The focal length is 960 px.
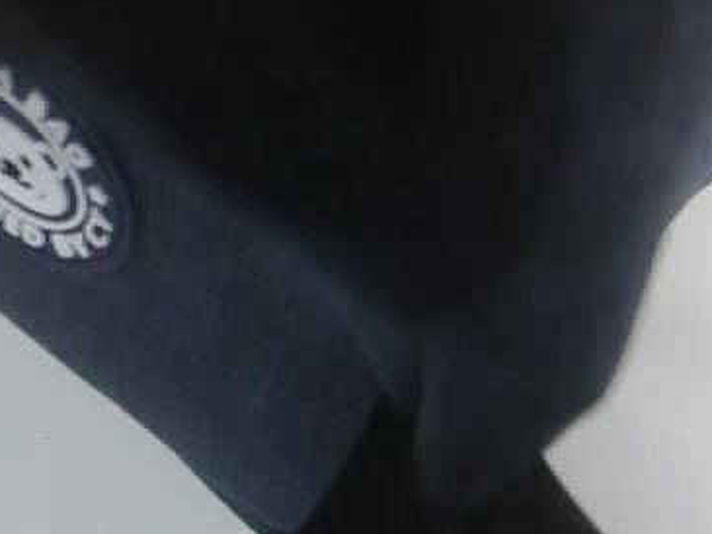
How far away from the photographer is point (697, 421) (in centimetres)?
19.6

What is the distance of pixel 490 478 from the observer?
9.5 cm

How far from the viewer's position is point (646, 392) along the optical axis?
198 millimetres

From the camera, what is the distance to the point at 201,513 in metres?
0.20

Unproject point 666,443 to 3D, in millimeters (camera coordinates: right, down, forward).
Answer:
(64, 36, 196)

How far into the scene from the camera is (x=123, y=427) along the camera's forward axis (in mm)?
203

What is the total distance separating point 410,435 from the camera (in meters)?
0.10

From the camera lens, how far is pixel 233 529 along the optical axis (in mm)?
198

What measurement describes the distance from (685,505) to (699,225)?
59mm

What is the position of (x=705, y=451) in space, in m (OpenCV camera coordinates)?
(0.071, 0.038, 0.195)

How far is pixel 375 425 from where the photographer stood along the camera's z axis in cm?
10.7

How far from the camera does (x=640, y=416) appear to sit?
0.20 meters

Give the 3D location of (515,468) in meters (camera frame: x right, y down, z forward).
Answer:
(0.016, 0.020, 0.096)
